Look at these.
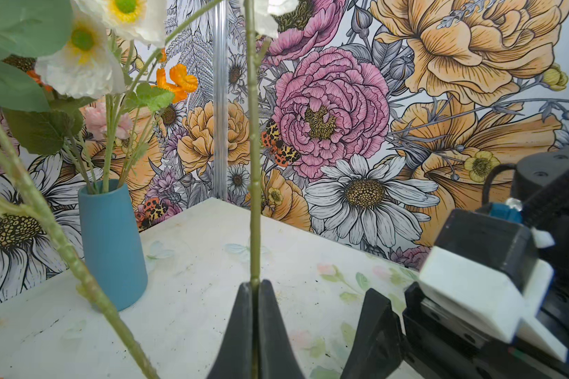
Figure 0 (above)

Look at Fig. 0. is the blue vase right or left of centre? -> left
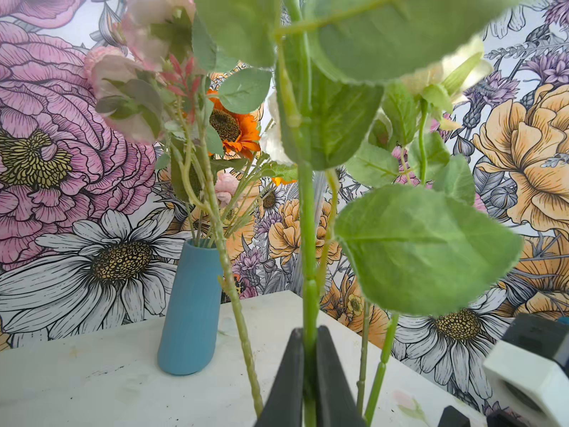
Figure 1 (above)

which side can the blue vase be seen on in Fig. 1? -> left
